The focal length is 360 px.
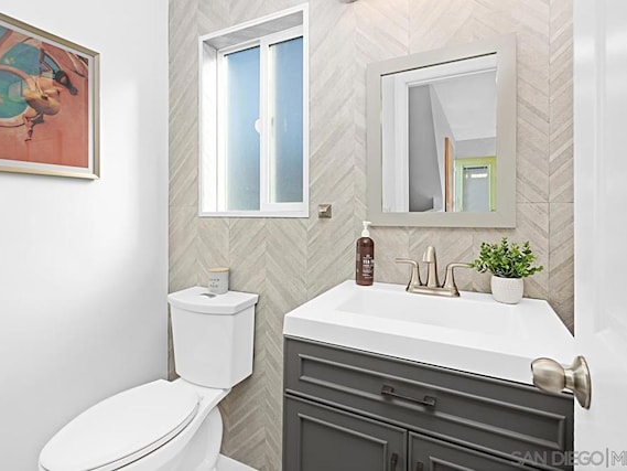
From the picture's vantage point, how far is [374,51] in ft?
4.69

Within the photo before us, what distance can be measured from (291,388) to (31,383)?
112 centimetres

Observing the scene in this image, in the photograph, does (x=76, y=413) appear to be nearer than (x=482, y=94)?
No

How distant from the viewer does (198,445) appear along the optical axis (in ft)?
4.70

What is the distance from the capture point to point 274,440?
1.65 meters

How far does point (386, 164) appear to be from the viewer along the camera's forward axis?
1433 millimetres

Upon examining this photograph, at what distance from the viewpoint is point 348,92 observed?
1.48 meters

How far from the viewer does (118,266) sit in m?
1.72

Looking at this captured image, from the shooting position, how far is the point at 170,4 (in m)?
1.95

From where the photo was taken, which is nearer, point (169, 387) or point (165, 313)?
point (169, 387)

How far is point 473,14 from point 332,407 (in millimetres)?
1334

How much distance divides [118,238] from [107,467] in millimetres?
1000

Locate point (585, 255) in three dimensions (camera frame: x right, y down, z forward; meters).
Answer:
(0.36, 0.03, 0.50)

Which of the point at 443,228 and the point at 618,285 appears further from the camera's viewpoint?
the point at 443,228

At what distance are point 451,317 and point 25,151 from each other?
1.66m

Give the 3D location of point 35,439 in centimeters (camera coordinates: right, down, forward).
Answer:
(-110, 80, 139)

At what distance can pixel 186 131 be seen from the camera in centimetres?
191

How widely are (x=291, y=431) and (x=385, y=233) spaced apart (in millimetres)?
778

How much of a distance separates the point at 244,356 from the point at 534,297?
3.82 feet

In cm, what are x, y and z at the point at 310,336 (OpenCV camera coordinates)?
(-1, 27, 98)

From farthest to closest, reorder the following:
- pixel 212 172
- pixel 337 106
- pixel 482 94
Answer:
pixel 212 172, pixel 337 106, pixel 482 94

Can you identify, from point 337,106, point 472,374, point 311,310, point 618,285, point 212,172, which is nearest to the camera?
point 618,285

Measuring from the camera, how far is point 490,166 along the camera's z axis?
4.11 feet
